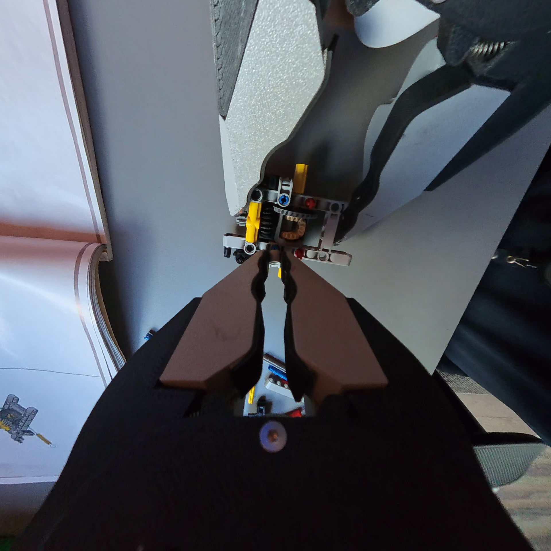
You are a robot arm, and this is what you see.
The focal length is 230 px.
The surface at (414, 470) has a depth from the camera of 4.5 centimeters.
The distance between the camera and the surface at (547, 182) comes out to 20.0 centimeters.
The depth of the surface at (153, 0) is 11.6 centimeters.
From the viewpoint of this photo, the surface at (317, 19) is 6.3 centimeters away.
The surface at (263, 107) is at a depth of 8.2 centimeters.
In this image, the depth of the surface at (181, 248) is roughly 16.4 centimeters.
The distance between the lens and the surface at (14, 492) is 24.3 centimeters.
